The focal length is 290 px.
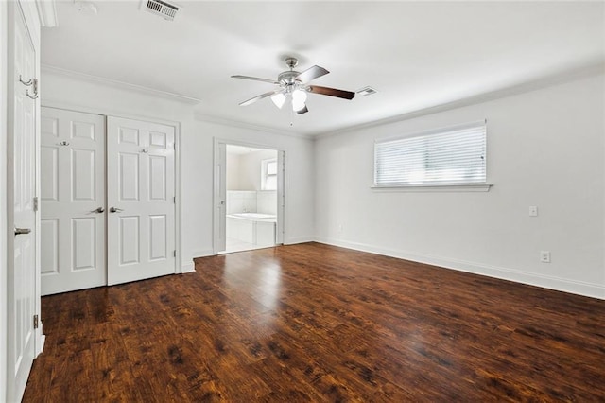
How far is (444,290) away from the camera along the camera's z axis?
136 inches

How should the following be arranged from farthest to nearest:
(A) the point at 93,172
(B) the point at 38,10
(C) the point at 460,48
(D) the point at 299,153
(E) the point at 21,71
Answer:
(D) the point at 299,153, (A) the point at 93,172, (C) the point at 460,48, (B) the point at 38,10, (E) the point at 21,71

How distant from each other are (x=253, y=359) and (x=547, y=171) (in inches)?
156

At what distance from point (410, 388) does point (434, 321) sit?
1.05 m

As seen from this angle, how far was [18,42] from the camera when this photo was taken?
5.08ft

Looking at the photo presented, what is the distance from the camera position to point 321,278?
393 cm

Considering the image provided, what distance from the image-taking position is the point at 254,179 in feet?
28.9

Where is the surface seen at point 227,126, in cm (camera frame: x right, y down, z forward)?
(-141, -141, 547)

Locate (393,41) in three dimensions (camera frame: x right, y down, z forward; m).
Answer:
(0.81, -1.43, 2.60)

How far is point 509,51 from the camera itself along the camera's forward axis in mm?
2783

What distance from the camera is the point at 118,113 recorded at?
11.9 ft

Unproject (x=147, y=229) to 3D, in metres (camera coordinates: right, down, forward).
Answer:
(-2.06, 0.37, 3.88)

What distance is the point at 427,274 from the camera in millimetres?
4129

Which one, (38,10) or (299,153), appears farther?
(299,153)

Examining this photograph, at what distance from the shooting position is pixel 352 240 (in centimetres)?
605

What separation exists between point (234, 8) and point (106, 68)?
1956mm

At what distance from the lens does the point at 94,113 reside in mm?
3475

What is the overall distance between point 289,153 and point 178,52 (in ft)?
12.4

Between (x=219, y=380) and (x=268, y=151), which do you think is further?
(x=268, y=151)

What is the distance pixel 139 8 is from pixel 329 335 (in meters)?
2.91

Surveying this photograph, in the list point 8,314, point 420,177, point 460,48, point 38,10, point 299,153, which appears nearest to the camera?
point 8,314

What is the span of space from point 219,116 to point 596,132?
5.20 meters

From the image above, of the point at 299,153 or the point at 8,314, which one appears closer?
the point at 8,314
